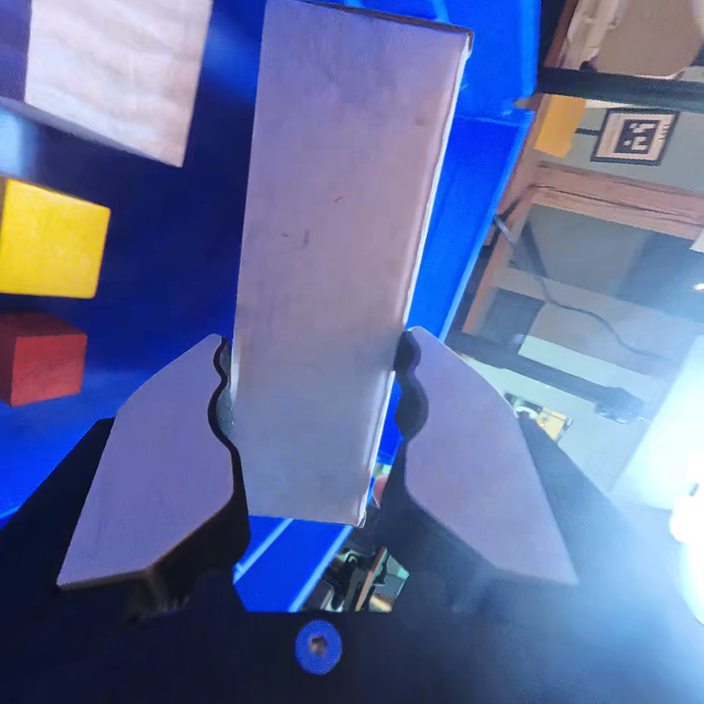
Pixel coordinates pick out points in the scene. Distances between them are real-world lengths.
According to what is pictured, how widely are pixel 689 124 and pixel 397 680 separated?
3.73 m

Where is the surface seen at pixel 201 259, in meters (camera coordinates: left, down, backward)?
(0.068, -0.041, -0.178)

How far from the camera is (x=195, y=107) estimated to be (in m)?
0.15

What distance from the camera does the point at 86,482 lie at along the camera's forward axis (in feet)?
0.23

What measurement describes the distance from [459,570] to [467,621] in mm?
13

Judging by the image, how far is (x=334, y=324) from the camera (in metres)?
0.12

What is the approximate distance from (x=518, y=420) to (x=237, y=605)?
6.9 centimetres

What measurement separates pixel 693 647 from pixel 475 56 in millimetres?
174

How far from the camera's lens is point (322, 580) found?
11.060 ft

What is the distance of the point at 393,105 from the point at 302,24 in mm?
29

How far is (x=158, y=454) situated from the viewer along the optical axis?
0.255 ft

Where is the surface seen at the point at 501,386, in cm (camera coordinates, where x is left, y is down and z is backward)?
(-178.7, 44.1, -508.1)

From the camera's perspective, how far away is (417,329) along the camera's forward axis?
12.7 cm

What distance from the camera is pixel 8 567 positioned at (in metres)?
0.06

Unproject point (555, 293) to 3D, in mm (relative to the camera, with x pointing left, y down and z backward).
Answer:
(-2101, -591, -4452)

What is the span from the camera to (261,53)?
0.337 feet

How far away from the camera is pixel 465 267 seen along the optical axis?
232mm
